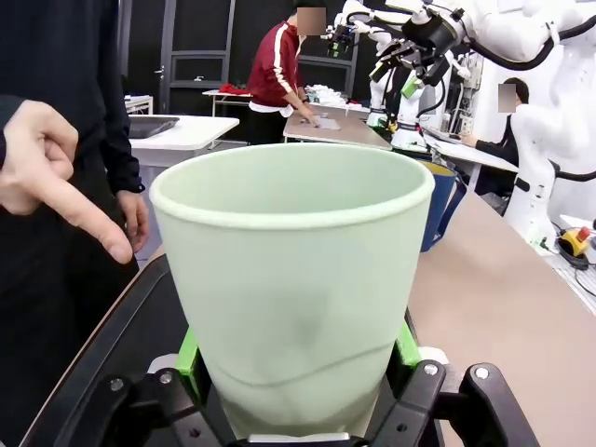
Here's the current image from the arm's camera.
Input: Calculate the distance from the surface at (109, 336) to the mint tumbler at (293, 279). [cm] Tell me briefly.
Output: Estimated: 23.7 centimetres.
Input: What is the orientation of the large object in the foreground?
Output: It is upright, with its wide opening facing upward.
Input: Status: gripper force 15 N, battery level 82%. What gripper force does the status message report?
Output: 15 N
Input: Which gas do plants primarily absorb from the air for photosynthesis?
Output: Carbon dioxide
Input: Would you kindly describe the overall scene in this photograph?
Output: The photograph shows a bright workspace with tables and white robotic arms, viewed from just behind a gripper with dark jaws and green pads. A pale green container fills the foreground, while a person in dark clothing stands at the left with a finger extended. Other people are visible in the background, including one in a dark red jacket beside a table.
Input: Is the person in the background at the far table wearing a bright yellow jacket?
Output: No, it is dark red.
Input: Of the mint tumbler at (293, 279) and the surface at (488, 246), which one is farther from the camera? Tell me briefly.
Output: The surface at (488, 246).
